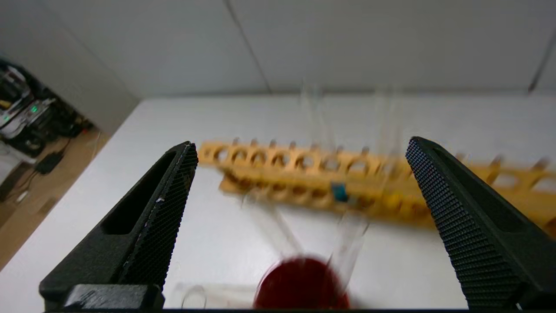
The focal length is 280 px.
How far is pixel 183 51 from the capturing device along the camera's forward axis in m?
0.53

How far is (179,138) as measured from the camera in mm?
576

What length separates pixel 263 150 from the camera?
345mm

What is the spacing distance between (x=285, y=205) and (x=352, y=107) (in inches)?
7.87

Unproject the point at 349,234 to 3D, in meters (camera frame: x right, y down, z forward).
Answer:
(0.083, 0.089, 0.340)

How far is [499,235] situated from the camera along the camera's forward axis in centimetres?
7.5

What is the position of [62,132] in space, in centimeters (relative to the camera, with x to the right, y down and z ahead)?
(-182.2, -22.9, 234.9)

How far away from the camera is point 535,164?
0.32 meters

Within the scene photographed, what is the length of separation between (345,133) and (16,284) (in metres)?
0.59

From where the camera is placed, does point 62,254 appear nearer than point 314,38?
No

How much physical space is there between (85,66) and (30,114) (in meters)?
2.21

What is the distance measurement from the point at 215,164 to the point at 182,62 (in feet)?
0.98

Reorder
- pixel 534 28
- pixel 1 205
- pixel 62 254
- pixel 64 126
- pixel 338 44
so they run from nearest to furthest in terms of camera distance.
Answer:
pixel 534 28 → pixel 338 44 → pixel 62 254 → pixel 1 205 → pixel 64 126

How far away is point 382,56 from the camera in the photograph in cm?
40.0

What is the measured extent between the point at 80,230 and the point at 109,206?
0.06 m

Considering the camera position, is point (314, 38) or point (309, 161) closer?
point (309, 161)

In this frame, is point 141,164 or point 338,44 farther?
point 141,164

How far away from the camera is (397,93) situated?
0.44 m

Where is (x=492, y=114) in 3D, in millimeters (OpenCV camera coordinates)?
(282, -60, 372)

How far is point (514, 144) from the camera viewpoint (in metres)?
0.34

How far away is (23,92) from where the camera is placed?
218.9 cm

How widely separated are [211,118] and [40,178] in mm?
2348

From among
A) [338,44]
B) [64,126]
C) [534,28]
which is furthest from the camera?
[64,126]
